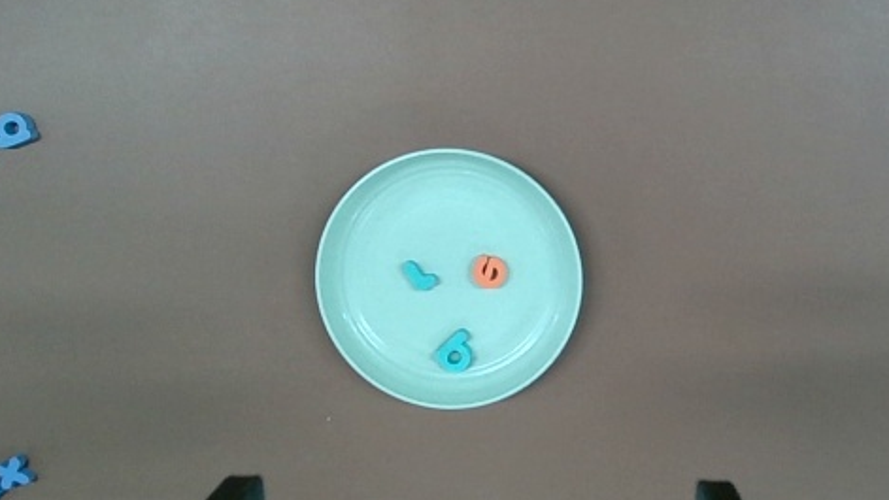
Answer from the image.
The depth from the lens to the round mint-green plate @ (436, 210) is 0.55 m.
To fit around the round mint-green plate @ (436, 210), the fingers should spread 0.20 m.
